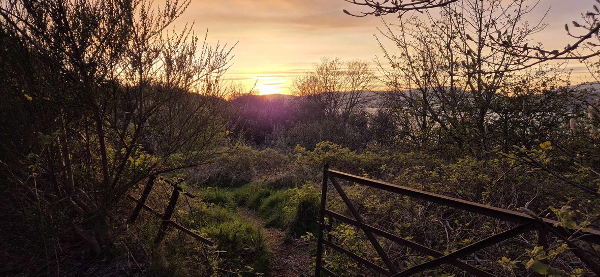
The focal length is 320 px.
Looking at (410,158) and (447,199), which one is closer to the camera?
(447,199)

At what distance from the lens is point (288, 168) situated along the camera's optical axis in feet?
29.9

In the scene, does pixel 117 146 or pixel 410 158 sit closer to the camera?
pixel 117 146

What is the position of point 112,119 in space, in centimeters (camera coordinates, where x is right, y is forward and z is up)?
(-196, 336, 20)

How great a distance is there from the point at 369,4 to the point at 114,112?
274cm

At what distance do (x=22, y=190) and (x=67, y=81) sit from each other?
134 cm

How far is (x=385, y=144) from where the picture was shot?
10.3 meters

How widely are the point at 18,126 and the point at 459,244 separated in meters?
4.68

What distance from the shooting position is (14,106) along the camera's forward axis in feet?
10.3

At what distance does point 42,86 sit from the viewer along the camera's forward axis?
3.11 m

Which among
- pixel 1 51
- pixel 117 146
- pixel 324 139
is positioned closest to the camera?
pixel 1 51

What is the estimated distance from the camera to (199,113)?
434 cm

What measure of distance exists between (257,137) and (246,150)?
20.0 ft

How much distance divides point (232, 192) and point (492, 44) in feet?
21.8

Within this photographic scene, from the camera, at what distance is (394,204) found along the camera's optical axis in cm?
448

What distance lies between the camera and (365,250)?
143 inches

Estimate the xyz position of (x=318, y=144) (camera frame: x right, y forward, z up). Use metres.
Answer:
(0.49, 8.42, -0.16)

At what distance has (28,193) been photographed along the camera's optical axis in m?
3.44

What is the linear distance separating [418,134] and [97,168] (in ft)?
19.9

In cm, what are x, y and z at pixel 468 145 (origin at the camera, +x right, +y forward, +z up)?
(301, 575, -12)

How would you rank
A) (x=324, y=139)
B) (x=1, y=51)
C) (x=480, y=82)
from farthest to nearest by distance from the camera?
(x=324, y=139) > (x=480, y=82) > (x=1, y=51)

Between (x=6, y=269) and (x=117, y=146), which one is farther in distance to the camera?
(x=117, y=146)

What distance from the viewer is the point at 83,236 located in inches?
137
